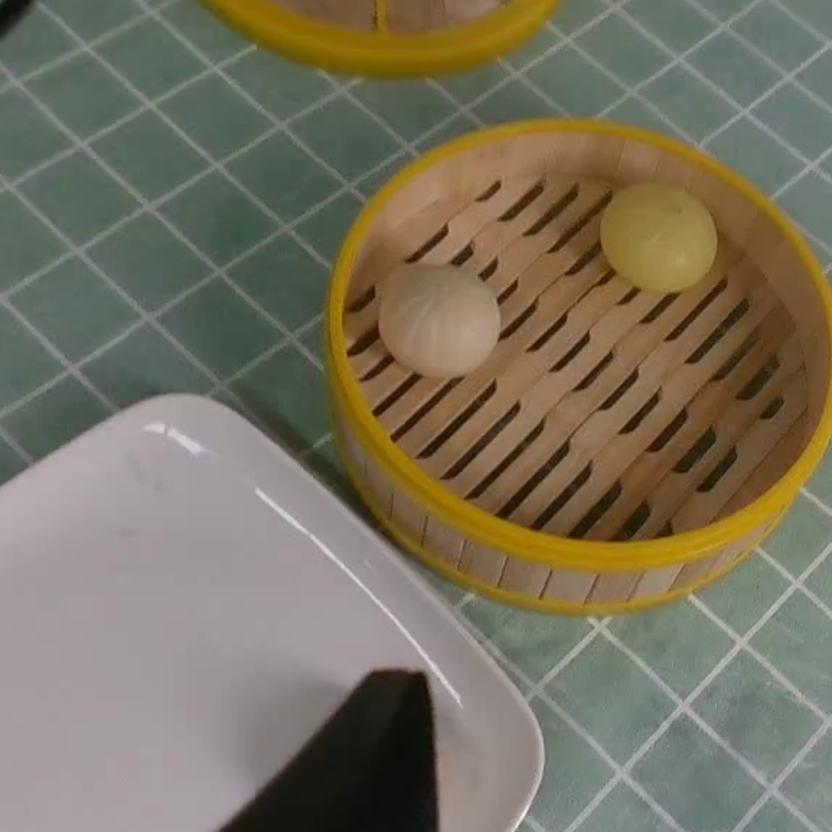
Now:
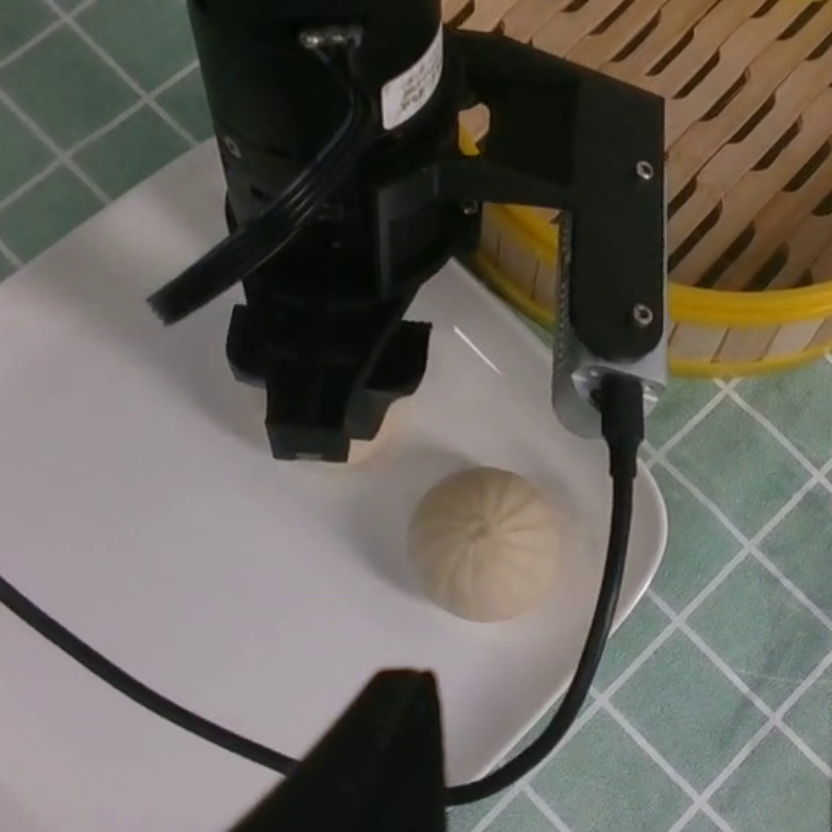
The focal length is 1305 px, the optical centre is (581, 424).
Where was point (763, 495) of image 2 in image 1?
[633, 724]
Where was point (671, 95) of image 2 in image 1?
[547, 369]
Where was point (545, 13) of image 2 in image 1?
[437, 299]
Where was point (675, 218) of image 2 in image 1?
[551, 476]
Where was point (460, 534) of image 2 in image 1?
hidden
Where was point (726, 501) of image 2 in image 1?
[599, 730]
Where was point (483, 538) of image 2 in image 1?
hidden
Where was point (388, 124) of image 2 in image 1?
moved
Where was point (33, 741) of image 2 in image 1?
out of view
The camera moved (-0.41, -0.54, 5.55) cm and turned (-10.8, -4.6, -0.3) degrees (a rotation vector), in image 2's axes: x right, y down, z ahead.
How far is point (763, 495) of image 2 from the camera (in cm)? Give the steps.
Match in image 1: (633, 724)
Lens distortion: small
With the camera's turn undone = (633, 724) rotated by (10.8, 4.6, 0.3) degrees = (735, 474)
Parallax in x = 735 - 763 = -28 px
Pixels from centre = 735 - 581 = 154 px
Depth = (focal length * move right - pixels from centre * move ahead) / parallax = (1305 * (-0.41) - 154 * 5.55) / (-28) = (-535.05 - 854.7) / (-28) = -1389.75 / (-28) = 49.6 cm
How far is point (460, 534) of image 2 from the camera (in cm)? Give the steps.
Match in image 1: hidden, so can't triangulate
Depth ~ 43.4 cm
